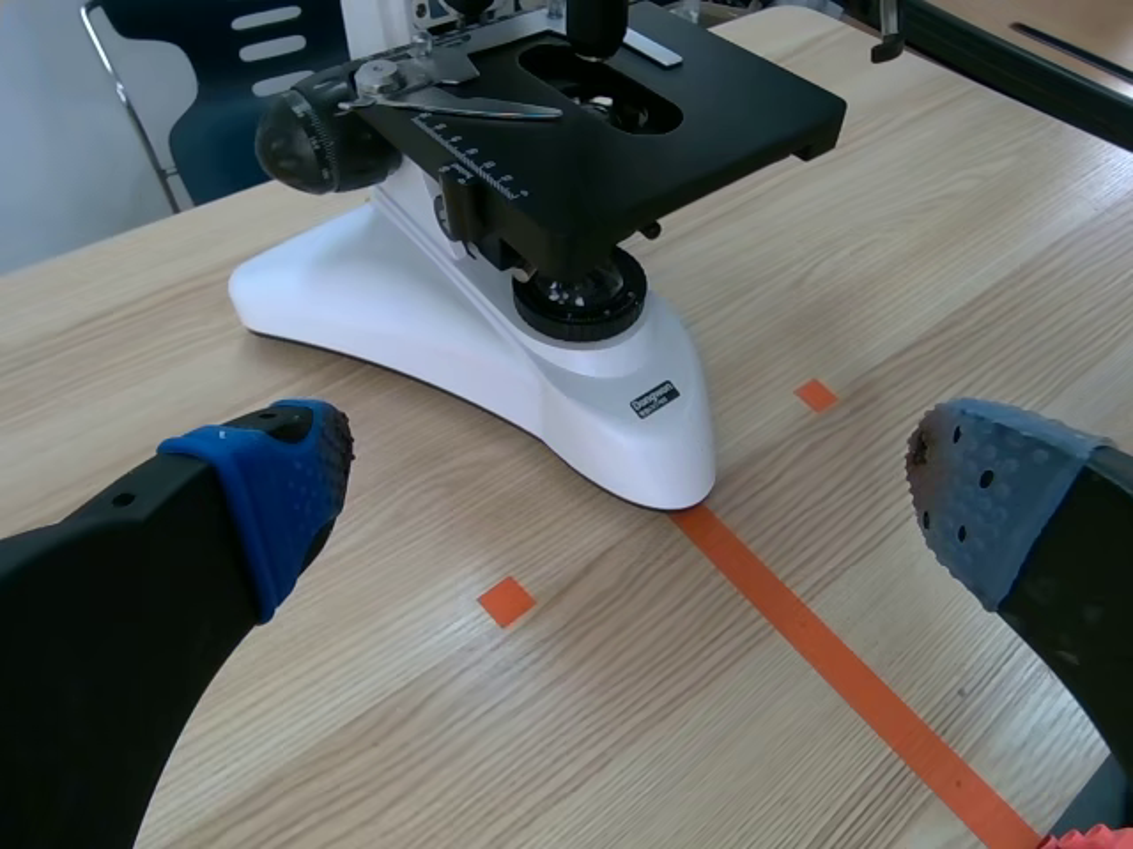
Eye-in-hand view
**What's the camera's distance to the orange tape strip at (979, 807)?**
About 27.5 cm.

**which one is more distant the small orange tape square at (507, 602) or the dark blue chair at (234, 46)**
The dark blue chair.

